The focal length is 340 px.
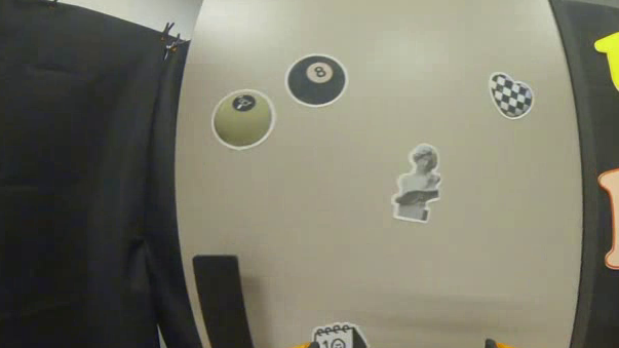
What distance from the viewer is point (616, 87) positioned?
617 millimetres

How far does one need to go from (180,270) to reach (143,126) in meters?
0.564

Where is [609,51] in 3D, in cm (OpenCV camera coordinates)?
(87.4, -49.3, 63.4)

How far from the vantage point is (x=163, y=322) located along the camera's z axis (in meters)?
0.967

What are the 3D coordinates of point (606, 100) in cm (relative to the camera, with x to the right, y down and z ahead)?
(81.5, -28.5, 63.0)

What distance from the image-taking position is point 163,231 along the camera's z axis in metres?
0.990

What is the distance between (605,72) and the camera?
2.092 feet

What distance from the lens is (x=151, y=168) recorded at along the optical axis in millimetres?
1040

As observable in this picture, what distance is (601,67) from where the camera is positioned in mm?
645

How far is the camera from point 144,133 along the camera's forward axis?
1063 millimetres

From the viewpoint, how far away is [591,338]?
0.527 meters

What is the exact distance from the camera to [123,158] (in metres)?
0.980

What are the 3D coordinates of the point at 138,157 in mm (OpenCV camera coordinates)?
(-607, -81, 1034)
